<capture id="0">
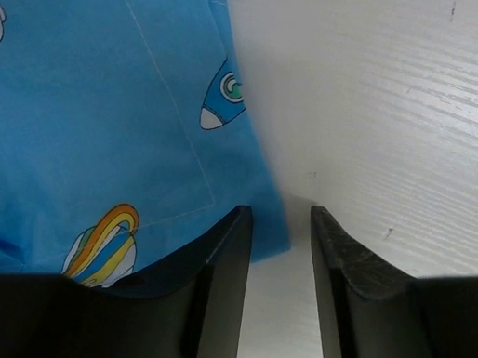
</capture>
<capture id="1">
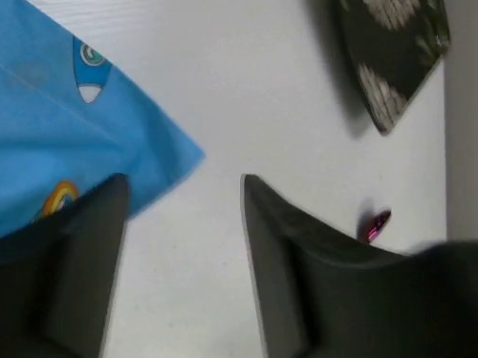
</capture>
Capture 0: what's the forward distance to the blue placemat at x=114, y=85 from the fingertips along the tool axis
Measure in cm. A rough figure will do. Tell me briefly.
About 4 centimeters, forward only.
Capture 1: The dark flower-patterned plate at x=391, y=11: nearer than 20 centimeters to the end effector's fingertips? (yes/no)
no
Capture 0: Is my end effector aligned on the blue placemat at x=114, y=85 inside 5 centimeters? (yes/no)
no
